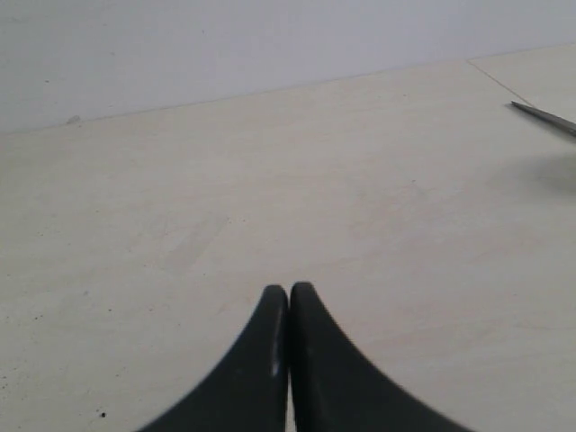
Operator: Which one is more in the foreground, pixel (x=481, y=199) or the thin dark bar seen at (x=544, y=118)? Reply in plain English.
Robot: Of pixel (x=481, y=199) and the thin dark bar seen at (x=544, y=118), nearest the camera position is pixel (x=481, y=199).
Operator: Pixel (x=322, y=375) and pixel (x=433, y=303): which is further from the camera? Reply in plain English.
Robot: Of the pair pixel (x=322, y=375) and pixel (x=433, y=303), the one farther out is pixel (x=433, y=303).
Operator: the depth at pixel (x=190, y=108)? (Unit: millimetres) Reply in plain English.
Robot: From the look of it, pixel (x=190, y=108) is 675 mm from the camera.
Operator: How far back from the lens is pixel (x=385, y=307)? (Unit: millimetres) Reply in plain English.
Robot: Seen from the camera, pixel (x=385, y=307) lies at a depth of 320 mm.
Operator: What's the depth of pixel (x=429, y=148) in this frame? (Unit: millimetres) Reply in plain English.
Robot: Along the camera's viewing axis, pixel (x=429, y=148) is 504 mm out.
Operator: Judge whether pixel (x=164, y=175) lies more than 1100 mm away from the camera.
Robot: no
